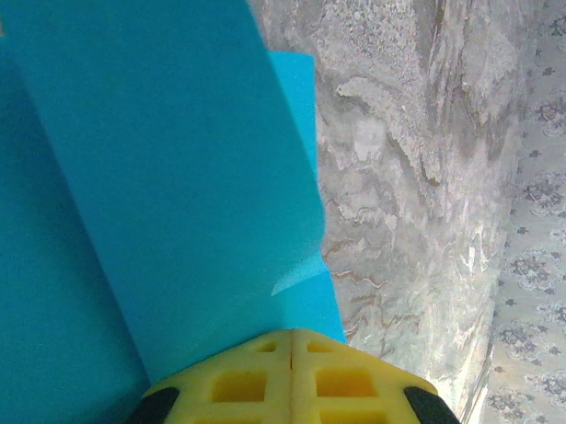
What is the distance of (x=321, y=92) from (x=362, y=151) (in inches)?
1.21

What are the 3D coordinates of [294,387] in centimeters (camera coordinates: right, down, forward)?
(0.2, 3.1, 6.3)

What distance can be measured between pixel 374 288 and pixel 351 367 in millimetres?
81

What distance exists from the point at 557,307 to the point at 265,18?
2.088 feet

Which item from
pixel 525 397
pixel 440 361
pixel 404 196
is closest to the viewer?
pixel 404 196

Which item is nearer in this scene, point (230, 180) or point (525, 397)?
point (230, 180)

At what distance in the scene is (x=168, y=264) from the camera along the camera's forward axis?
6.1 cm

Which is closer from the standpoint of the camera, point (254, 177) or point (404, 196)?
point (254, 177)

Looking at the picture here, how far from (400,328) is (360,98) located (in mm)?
123

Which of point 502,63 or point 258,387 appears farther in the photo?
point 502,63

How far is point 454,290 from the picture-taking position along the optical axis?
27.3 cm

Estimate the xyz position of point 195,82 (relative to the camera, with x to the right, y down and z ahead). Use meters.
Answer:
(-0.014, -0.021, 0.057)

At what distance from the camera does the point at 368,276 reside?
0.141 m

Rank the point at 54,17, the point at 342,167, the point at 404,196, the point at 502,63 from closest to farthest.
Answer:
1. the point at 54,17
2. the point at 342,167
3. the point at 404,196
4. the point at 502,63

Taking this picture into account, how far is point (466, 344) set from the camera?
0.355 m

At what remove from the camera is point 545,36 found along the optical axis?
1.642 feet

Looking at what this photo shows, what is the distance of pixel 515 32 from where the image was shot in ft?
1.044

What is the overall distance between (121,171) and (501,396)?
0.726 metres

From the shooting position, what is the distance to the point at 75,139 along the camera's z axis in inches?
1.91

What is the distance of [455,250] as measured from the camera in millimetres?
253

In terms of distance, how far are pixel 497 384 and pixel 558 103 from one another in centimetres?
44.7

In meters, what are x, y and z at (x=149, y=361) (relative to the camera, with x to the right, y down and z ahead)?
(-0.024, 0.027, 0.065)

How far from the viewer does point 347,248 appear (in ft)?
0.406
